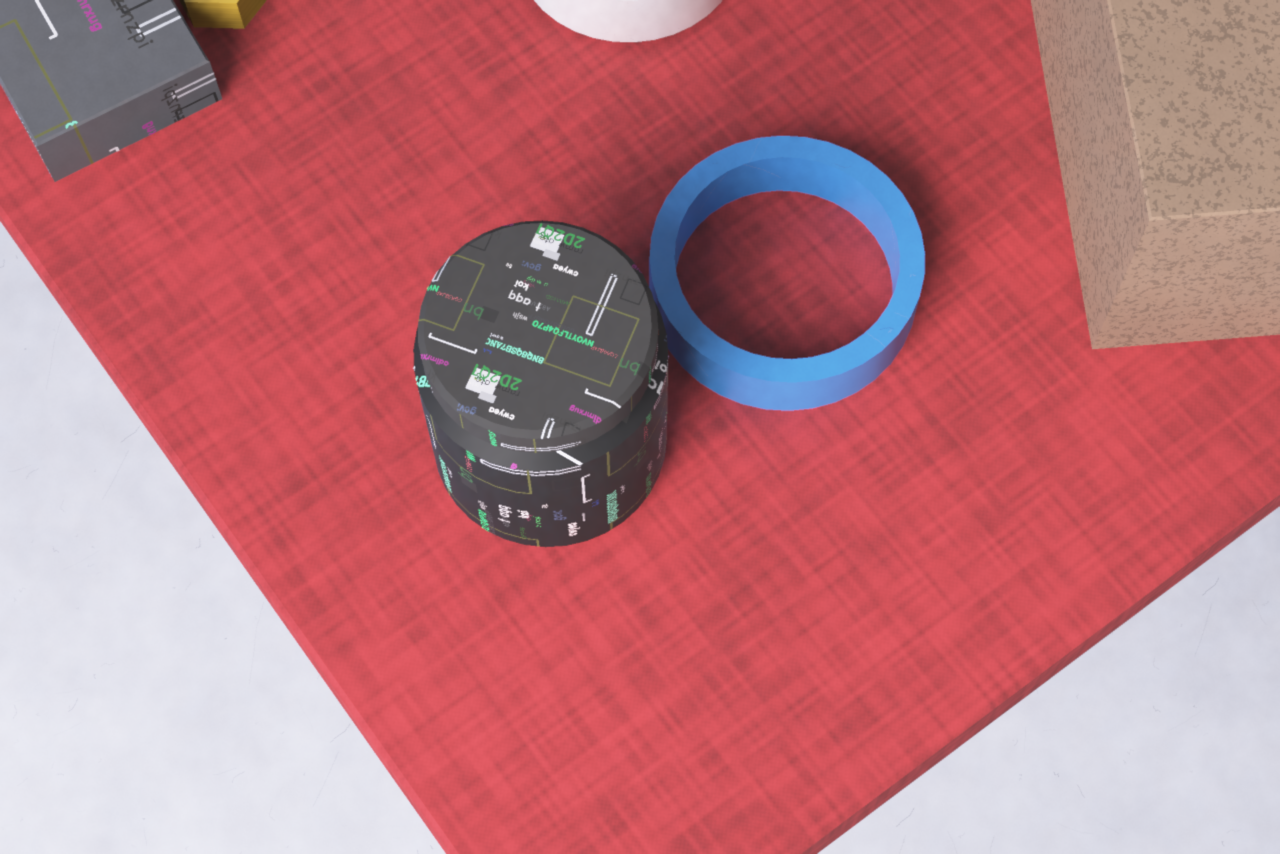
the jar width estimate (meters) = 0.08
